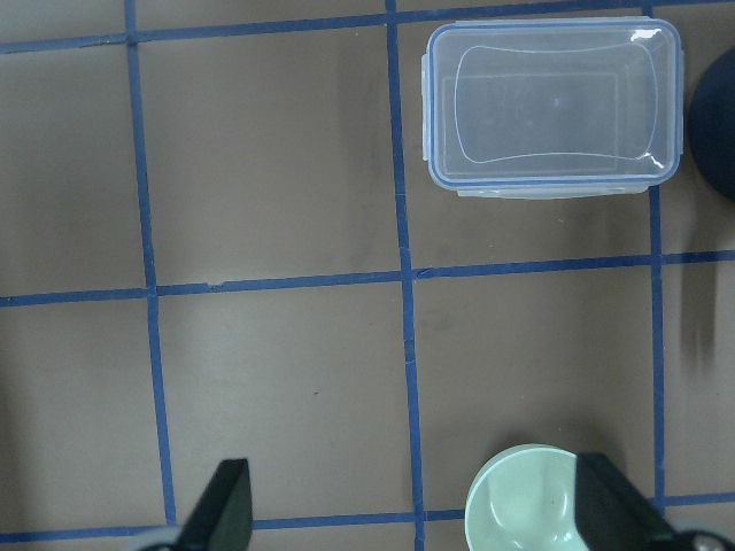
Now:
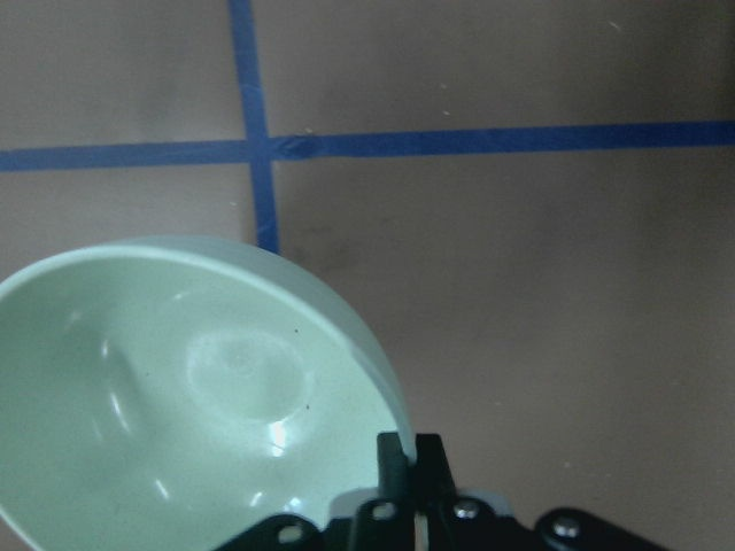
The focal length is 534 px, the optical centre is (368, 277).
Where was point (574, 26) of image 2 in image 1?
[543, 221]
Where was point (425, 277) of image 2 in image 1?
[485, 332]
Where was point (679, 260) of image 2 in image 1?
[601, 318]
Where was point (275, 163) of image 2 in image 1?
[414, 281]
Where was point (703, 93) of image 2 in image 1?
[600, 246]
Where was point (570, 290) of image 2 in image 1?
[553, 336]
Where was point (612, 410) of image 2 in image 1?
[581, 396]
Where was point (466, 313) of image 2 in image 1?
[506, 349]
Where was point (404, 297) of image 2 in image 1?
[475, 343]
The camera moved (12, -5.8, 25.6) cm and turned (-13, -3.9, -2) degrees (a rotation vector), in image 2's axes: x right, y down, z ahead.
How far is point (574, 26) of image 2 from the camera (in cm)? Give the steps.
Same point in image 1: (543, 221)
Lens distortion: small
Without the rotation = (543, 221) rotated by (13, 3.9, 2) degrees = (599, 97)
Shift in y = 97 - 26 = 71 px
Pixels from centre = 97 - 277 = -180 px
Depth = (focal length × move down - pixels from centre × move ahead) / shift = (534 × (-5.8) - (-180) × 25.6) / 71 = (-3097.2 - (-4608)) / 71 = 1510.8 / 71 = 21.3 cm
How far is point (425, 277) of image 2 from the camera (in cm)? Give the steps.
Same point in image 1: (485, 332)
Lens distortion: small
Without the rotation = (485, 332) rotated by (13, 3.9, 2) degrees = (524, 215)
Shift in x = 524 - 425 = 99 px
Pixels from centre = 524 - 368 = 156 px
Depth = (focal length × move right - pixels from centre × move ahead) / shift = (534 × 12 - 156 × 25.6) / 99 = (6408 - 3993.6) / 99 = 2414.4 / 99 = 24.4 cm
